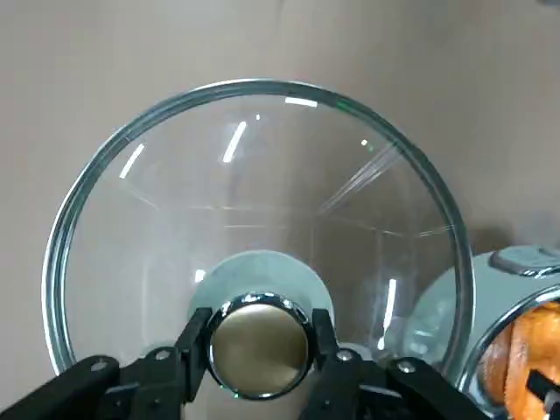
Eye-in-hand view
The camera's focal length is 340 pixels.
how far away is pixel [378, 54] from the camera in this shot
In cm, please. about 39.3 cm
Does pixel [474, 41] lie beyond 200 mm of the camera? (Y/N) Y
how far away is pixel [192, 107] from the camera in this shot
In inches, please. about 7.6 in
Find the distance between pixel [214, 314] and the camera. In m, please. about 0.132 m
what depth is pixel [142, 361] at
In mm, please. about 104 mm
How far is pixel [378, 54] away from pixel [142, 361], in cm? about 40.2 cm
